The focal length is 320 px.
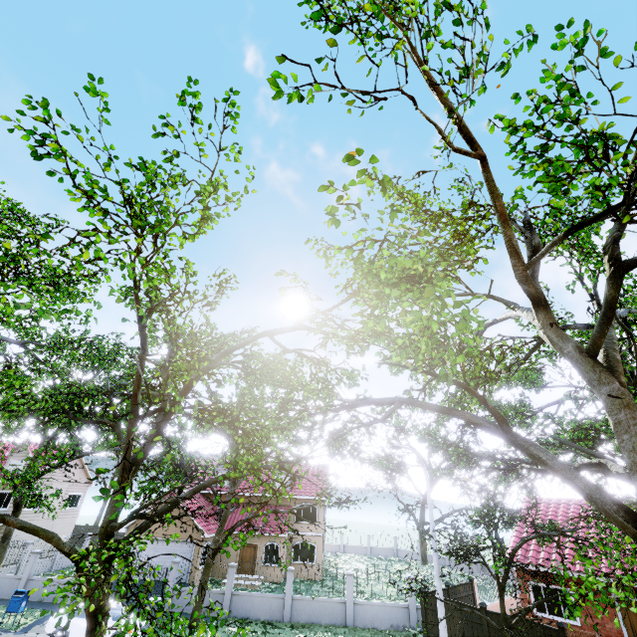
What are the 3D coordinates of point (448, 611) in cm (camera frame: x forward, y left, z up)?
(1490, -608, -1371)

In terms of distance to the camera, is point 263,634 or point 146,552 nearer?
point 263,634

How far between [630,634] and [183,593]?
23030 mm

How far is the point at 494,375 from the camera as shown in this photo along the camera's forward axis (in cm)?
789

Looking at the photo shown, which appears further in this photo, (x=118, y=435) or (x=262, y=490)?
(x=262, y=490)

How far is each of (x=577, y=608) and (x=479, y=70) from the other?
33.9 ft

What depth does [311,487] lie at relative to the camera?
31703 millimetres

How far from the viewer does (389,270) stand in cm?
839

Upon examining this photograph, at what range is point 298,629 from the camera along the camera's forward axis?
17469 millimetres

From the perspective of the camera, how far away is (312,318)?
5.91m

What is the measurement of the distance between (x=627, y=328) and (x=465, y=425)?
16.2 ft

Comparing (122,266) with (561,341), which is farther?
(561,341)

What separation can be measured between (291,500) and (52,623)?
18764mm

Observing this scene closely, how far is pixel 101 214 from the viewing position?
6.34 metres

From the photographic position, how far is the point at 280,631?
17031 mm

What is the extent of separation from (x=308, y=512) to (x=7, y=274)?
29087 millimetres

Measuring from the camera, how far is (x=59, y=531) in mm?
30344

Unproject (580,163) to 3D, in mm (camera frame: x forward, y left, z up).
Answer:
(4688, -3860, 2278)

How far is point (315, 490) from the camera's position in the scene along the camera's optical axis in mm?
31078

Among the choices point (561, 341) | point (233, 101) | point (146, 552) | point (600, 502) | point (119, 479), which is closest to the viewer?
point (600, 502)

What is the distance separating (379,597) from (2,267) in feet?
99.8

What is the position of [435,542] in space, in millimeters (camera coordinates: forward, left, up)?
(13312, -4888, -9381)

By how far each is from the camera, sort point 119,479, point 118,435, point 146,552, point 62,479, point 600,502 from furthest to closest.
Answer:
1. point 62,479
2. point 146,552
3. point 118,435
4. point 119,479
5. point 600,502
